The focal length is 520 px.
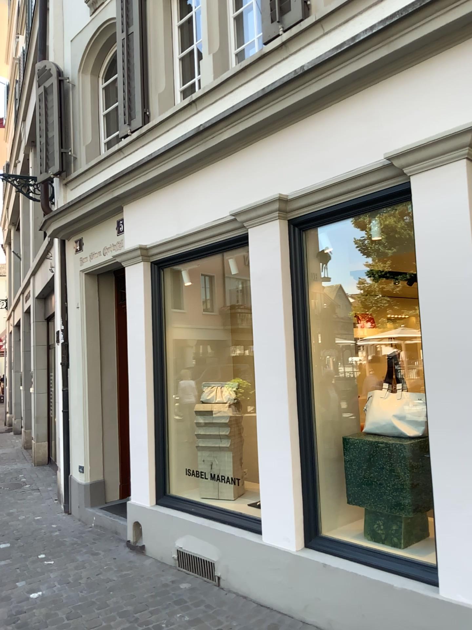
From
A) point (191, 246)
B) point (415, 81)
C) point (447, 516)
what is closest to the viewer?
point (447, 516)

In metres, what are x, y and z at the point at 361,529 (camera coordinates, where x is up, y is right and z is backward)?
(-1.40, 0.81, -3.39)

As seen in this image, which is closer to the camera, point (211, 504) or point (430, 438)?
point (430, 438)

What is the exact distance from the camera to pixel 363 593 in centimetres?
292

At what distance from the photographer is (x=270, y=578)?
11.4ft

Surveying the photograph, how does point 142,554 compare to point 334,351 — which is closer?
point 334,351

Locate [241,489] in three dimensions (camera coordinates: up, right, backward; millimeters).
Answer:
(-1472, 33, -4371)

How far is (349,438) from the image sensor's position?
3541 millimetres

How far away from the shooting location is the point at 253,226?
147 inches

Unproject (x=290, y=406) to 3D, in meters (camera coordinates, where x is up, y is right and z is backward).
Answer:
(-0.61, 0.35, -3.47)

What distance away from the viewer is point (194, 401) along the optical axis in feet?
15.8

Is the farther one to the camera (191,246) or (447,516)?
(191,246)

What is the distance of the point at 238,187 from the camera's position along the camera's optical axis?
386 centimetres

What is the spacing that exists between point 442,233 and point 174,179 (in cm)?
250

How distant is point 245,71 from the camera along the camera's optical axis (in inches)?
155

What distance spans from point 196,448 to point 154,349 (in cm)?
96

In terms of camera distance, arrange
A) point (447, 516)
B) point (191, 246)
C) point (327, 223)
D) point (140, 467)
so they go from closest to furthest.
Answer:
point (447, 516) → point (327, 223) → point (191, 246) → point (140, 467)

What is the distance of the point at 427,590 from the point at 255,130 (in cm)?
303

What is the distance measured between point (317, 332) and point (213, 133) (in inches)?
64.0

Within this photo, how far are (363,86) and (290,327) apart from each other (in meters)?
1.55

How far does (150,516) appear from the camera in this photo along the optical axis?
4527 mm

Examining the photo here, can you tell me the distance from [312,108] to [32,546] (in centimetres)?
446

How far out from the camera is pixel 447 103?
106 inches
